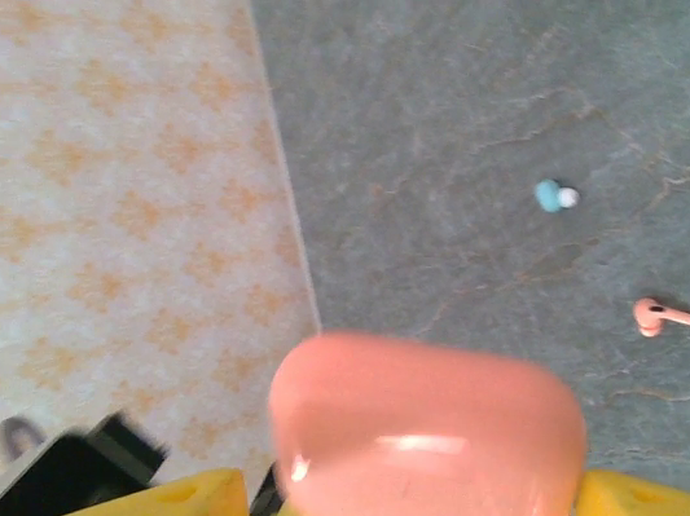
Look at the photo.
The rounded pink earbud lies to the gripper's right.
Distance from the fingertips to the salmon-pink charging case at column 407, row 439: 1.3 centimetres.
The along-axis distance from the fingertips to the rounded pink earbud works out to 19.0 centimetres.
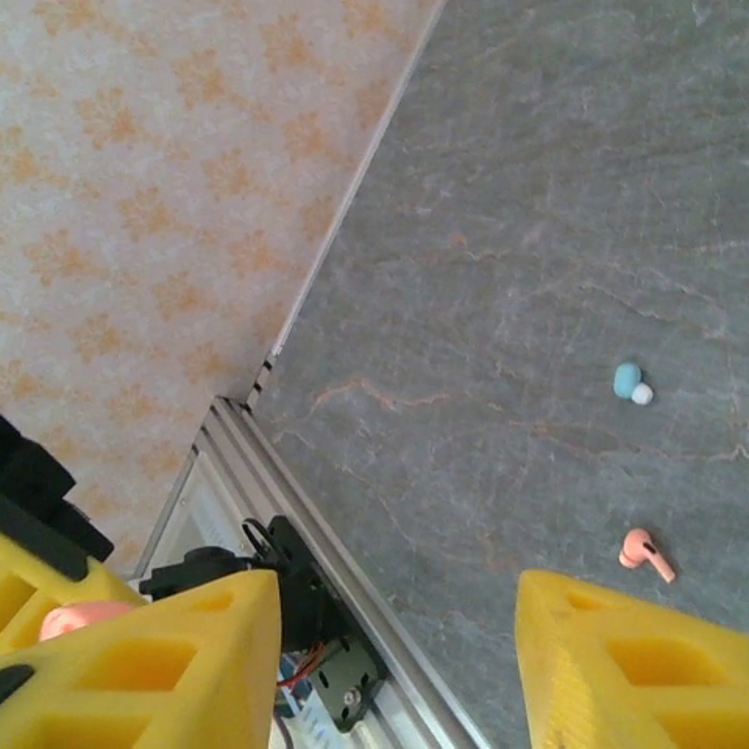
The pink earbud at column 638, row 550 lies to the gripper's right.
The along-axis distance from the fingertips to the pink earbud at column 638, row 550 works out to 19.1 centimetres.
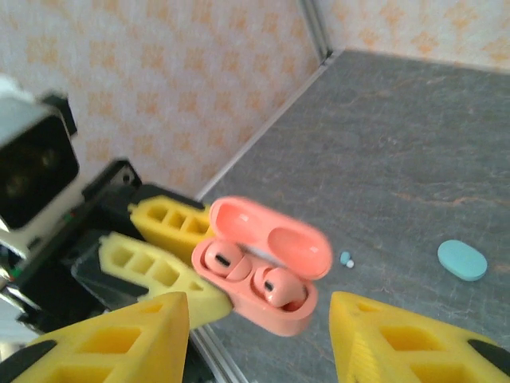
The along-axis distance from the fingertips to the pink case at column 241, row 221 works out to 5.6 centimetres.
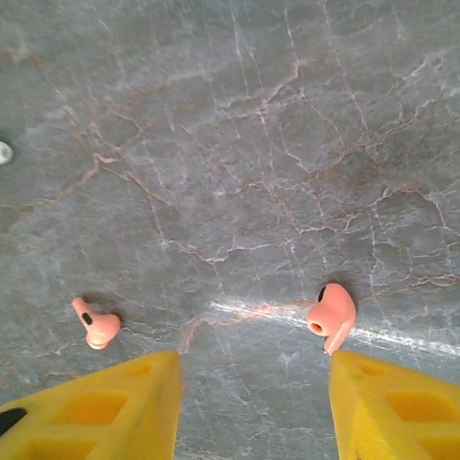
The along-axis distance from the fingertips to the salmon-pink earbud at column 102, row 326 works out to 8.1 centimetres.
